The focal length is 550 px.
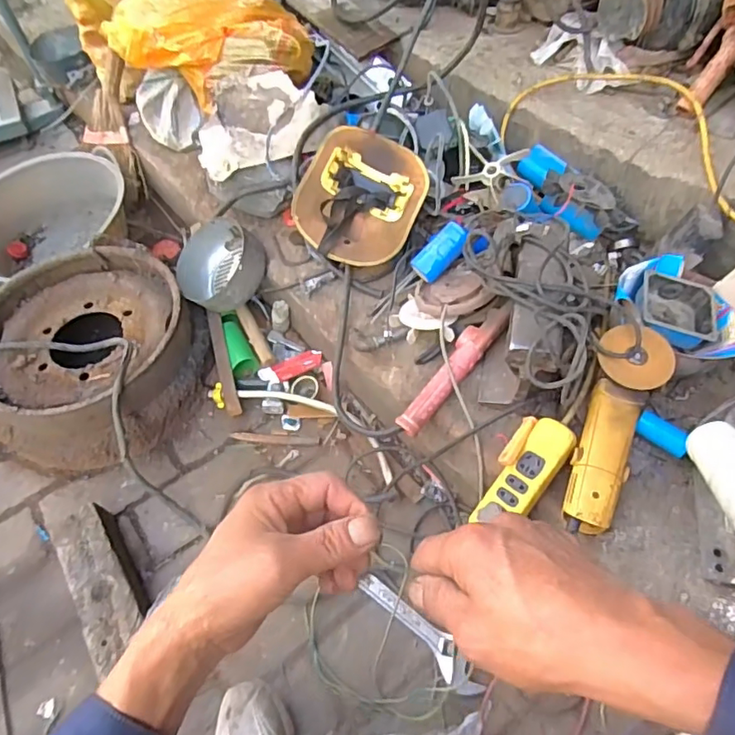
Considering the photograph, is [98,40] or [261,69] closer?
[261,69]

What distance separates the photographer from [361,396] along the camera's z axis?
1053 mm

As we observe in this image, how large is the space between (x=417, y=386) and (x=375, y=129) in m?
0.51

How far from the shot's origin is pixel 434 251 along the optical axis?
0.91 meters

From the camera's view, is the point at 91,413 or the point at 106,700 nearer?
the point at 106,700

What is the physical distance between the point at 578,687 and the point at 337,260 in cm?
81.5

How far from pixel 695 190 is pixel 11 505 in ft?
4.29

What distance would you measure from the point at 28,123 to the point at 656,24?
170.3 cm

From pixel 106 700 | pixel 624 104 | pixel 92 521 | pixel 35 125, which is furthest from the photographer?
pixel 35 125

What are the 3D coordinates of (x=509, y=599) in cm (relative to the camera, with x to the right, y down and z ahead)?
(6.7, 10.9, 25.9)

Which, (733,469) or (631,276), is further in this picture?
(631,276)

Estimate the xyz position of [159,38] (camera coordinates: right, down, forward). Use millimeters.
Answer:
(-448, -708, 1181)

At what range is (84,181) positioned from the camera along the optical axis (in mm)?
1489

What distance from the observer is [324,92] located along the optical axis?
1.13 m

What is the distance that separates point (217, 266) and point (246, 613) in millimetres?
963

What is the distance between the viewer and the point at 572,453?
758mm

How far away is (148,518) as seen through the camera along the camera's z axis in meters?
0.97

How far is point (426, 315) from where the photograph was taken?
921 mm

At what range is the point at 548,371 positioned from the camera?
29.81 inches

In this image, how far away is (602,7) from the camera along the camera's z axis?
1006 millimetres

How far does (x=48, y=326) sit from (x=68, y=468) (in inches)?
11.49

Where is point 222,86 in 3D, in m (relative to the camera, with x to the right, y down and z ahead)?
(-0.307, -0.594, 1.160)

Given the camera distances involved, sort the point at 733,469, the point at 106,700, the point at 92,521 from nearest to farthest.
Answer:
the point at 106,700, the point at 733,469, the point at 92,521
